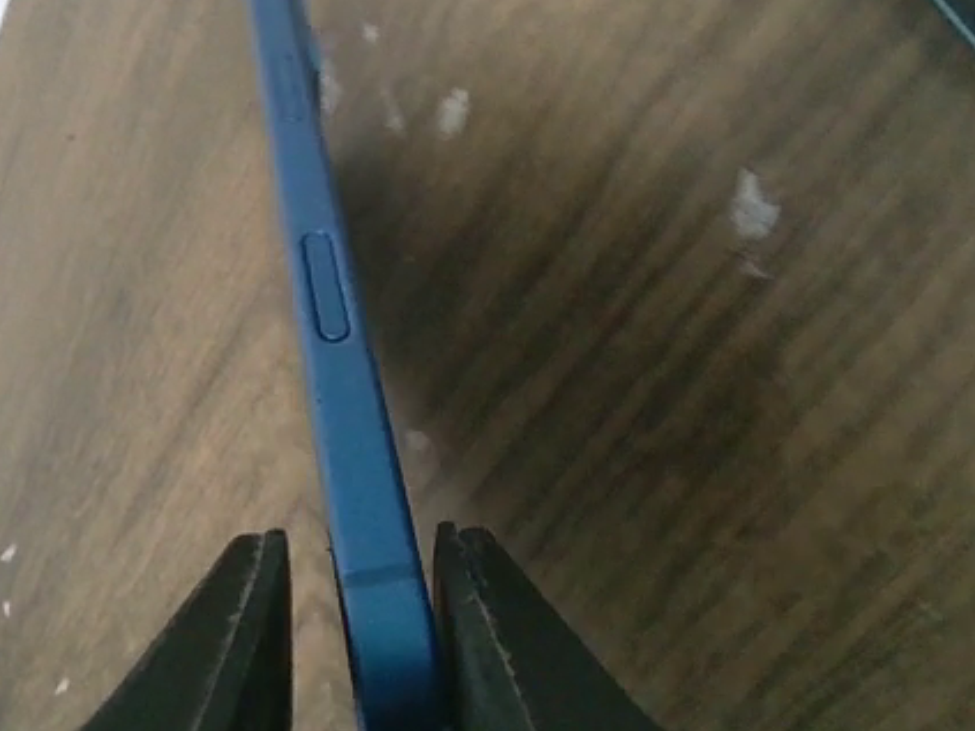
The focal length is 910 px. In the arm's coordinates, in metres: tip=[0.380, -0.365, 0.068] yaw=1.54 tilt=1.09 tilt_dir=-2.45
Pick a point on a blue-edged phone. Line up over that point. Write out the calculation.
Blue-edged phone: at (376, 559)
Where the gripper would land: (664, 566)
Gap right in the image: about 0.016 m, ignoring height (the point only appears left of the landing spot because of the viewpoint)
Gap up in the image: about 0.003 m
Image right, in the arm's axes = (cos(yaw), sin(yaw)) = (cos(1.54), sin(1.54)) = (0.031, 1.000)
Image up, in the arm's axes = (-sin(yaw), cos(yaw)) = (-1.000, 0.031)
Move = gap right * image right + gap up * image up = 0.016 * (0.031, 1.000) + 0.003 * (-1.000, 0.031) = (-0.003, 0.016) m
New position = tip + move = (0.380, -0.365) + (-0.003, 0.016) = (0.377, -0.349) m
Length of the move = sqrt((-0.003)^2 + 0.016^2) = 0.016 m
Lined up already (within 0.02 m)? 0.016 < 0.02, so yes
